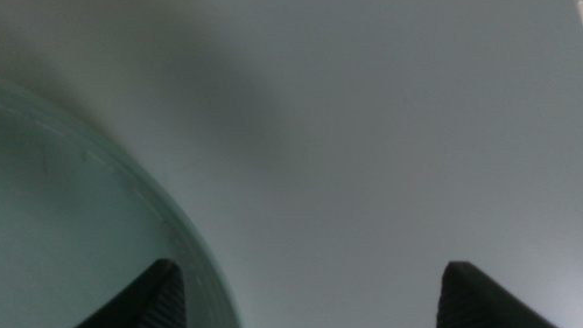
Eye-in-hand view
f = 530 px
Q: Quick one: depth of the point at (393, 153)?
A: About 16.8 centimeters from the camera.
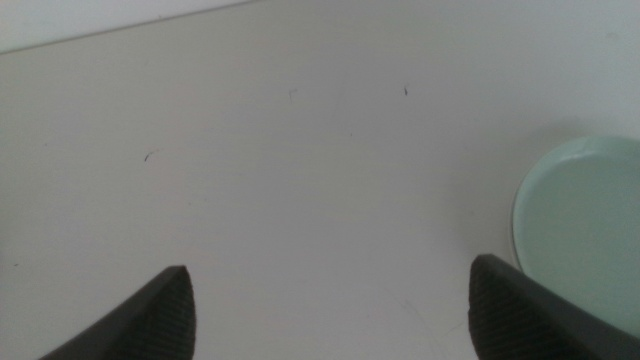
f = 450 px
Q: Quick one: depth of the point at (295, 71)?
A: About 48.4 centimeters from the camera.
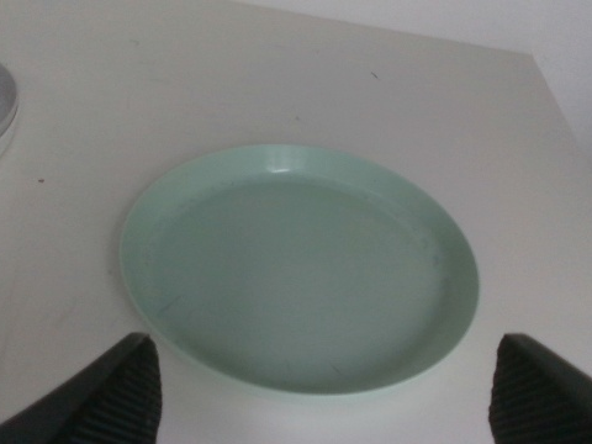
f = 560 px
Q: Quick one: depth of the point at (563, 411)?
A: About 9.0 centimeters from the camera.
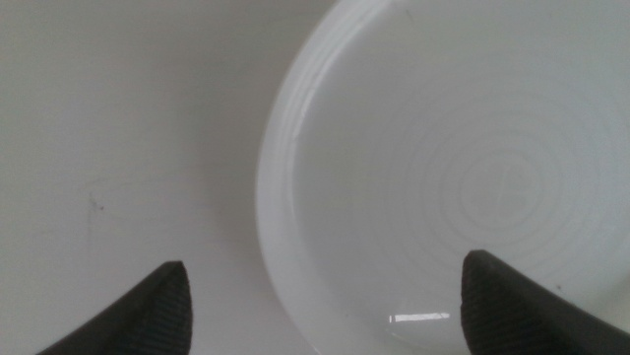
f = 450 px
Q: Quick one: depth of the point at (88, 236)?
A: About 18.0 centimeters from the camera.
